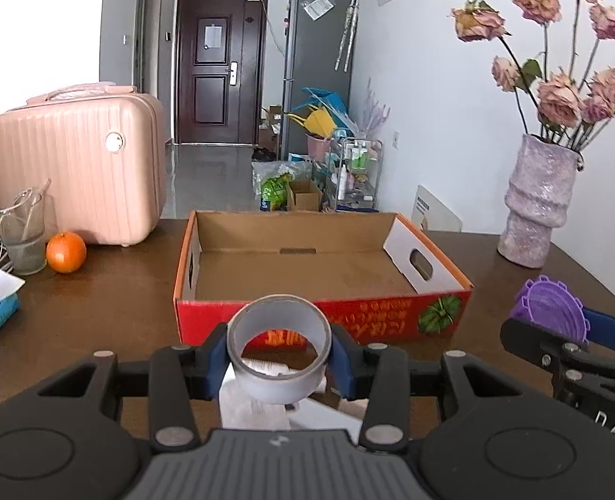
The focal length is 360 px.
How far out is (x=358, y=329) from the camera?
0.38 metres

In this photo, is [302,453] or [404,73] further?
[404,73]

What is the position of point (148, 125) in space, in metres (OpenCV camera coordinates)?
(-0.229, -0.181, 0.462)

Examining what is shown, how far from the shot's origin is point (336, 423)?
0.26 m

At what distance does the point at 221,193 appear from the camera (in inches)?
120.19

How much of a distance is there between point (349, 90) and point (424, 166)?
1.65 metres

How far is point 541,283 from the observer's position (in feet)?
0.58

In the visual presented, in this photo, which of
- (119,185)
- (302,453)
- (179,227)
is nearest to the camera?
(302,453)

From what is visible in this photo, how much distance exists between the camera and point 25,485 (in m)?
0.03

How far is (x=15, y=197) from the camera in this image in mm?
436

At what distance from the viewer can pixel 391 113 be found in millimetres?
1958

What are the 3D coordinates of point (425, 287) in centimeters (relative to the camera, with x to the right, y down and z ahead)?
(16.6, 5.2, 48.3)

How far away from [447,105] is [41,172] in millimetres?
1418

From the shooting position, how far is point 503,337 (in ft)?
0.55

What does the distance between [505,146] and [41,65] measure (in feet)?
10.10

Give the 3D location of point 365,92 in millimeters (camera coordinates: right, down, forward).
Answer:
(440, -1143, 2435)

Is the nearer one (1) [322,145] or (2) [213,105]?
(1) [322,145]

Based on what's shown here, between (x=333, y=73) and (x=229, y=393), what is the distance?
120.07 inches

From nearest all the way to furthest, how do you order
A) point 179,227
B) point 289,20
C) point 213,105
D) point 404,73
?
point 179,227, point 404,73, point 289,20, point 213,105

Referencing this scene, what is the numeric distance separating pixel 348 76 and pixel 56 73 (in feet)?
7.94

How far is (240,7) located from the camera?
380.2 cm

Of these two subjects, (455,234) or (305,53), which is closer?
(455,234)

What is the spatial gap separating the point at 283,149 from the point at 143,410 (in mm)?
3048
